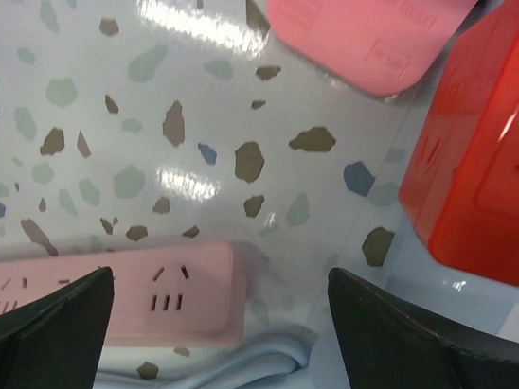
(1) how far left or right do the fingers have to go to be in line with the red cube socket at (458,194)
Roughly is fine.
Solution: 5 cm right
